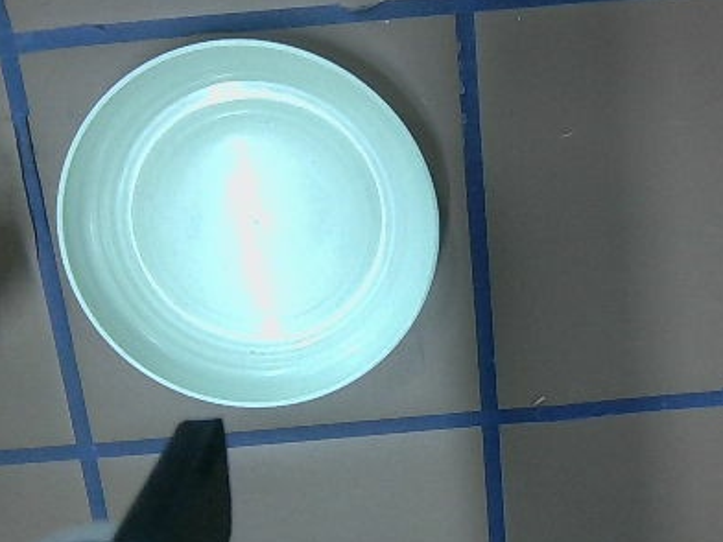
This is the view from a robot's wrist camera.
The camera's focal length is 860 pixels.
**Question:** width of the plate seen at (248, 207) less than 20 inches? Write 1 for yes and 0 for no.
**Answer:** 1

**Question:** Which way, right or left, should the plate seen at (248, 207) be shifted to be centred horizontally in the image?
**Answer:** right

